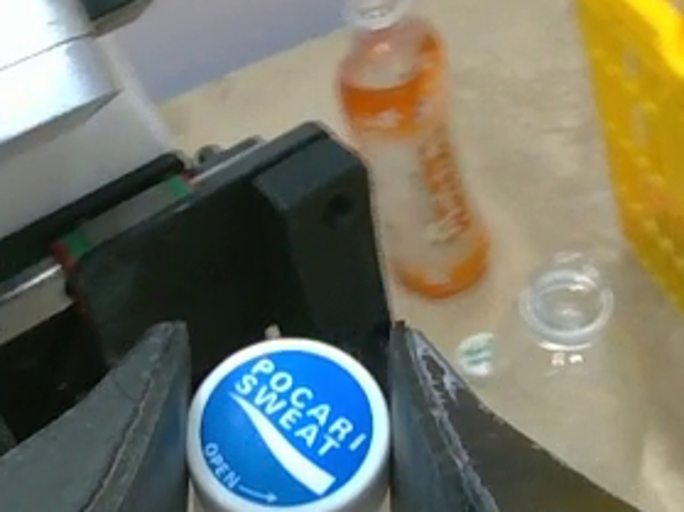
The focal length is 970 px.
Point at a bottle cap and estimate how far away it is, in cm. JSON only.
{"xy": [290, 422], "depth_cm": 11.6}
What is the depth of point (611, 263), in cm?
59.0
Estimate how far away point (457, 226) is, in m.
0.56
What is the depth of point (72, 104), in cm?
13.6
